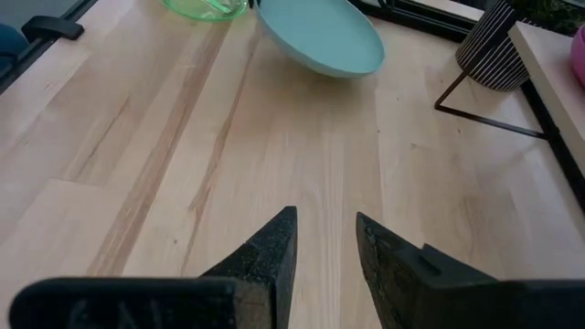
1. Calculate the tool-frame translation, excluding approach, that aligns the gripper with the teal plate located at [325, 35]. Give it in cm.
right: 3.5 and up: 8.4
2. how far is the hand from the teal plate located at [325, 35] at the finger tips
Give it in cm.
41.2
